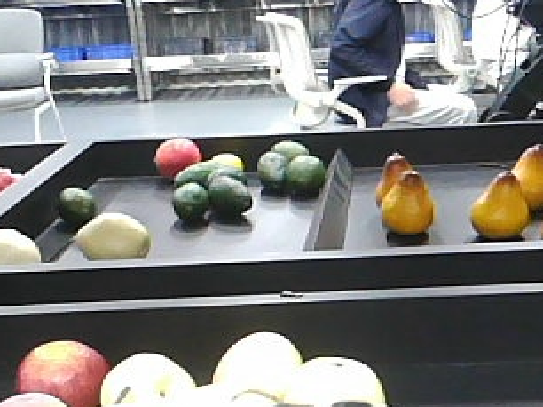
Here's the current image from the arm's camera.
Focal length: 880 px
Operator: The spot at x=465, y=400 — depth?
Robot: 753 mm
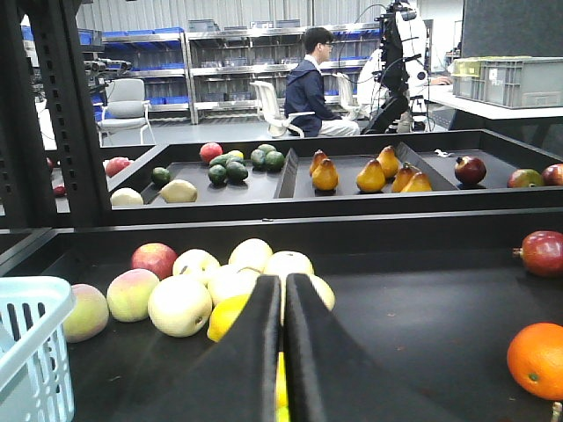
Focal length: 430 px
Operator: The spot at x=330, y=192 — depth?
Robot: 1196 mm
